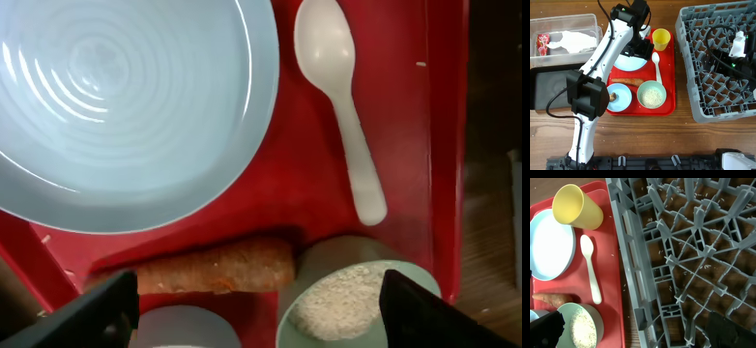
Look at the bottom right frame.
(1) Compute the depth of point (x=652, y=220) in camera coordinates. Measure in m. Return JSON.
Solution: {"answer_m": 0.303}
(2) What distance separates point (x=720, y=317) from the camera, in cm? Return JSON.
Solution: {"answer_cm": 8.5}
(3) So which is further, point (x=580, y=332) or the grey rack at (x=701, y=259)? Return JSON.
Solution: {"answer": "point (x=580, y=332)"}
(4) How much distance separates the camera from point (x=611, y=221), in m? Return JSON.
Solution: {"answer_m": 0.336}
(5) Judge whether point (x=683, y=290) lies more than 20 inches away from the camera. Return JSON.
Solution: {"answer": false}
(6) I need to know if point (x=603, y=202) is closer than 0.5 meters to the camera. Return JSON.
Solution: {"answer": true}
